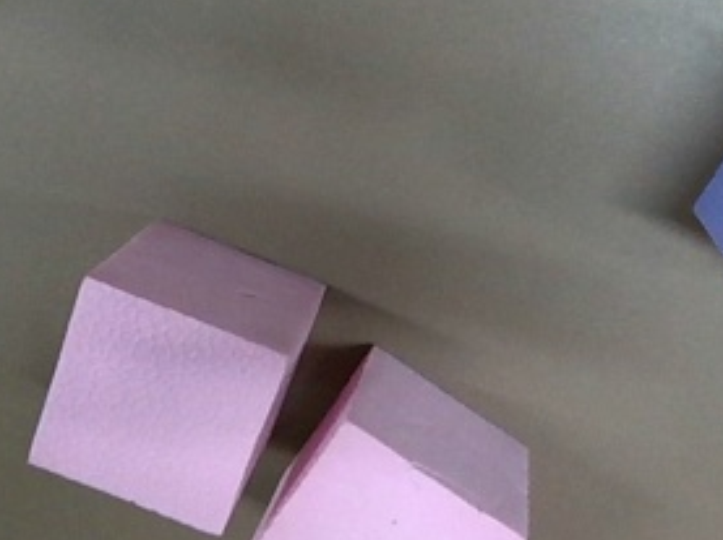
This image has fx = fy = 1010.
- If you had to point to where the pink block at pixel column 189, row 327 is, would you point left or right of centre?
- left
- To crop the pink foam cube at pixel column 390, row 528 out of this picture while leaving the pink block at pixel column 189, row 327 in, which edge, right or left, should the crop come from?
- right
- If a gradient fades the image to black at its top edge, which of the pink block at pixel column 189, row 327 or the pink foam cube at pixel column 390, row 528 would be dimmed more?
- the pink block
